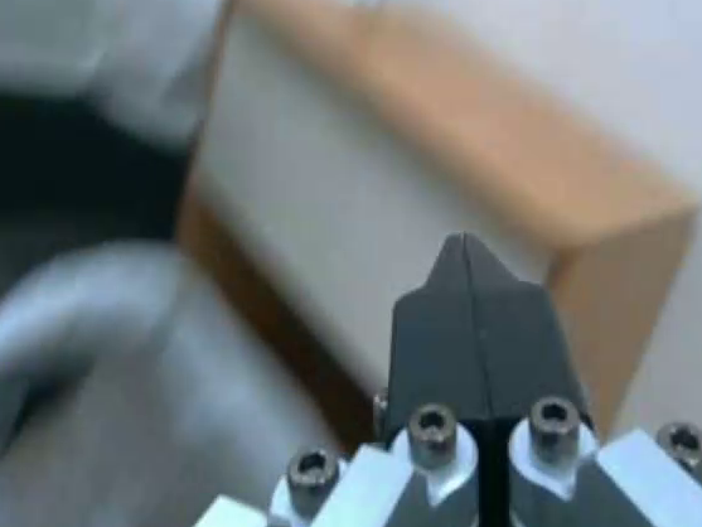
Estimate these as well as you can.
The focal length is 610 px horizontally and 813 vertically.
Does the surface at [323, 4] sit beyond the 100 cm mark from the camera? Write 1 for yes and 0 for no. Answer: 0
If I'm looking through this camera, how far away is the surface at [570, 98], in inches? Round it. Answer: 27 in
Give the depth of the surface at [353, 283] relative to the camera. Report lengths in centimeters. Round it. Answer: 49 cm
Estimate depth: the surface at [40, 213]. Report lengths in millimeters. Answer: 629 mm
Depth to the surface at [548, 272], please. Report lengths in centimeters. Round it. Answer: 37 cm
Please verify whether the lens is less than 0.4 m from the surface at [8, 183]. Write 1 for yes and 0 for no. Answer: 0
